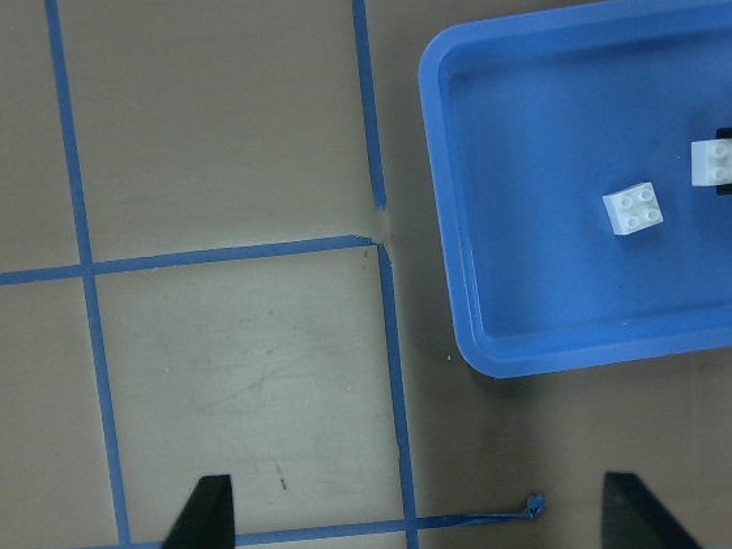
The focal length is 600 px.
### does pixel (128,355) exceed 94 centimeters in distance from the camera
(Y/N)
N

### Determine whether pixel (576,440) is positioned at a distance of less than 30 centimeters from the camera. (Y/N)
N

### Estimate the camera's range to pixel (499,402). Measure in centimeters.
49.5 centimeters

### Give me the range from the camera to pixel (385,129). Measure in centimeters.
47.5 centimeters

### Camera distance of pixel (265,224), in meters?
0.486 meters

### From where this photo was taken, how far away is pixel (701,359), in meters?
0.486 meters

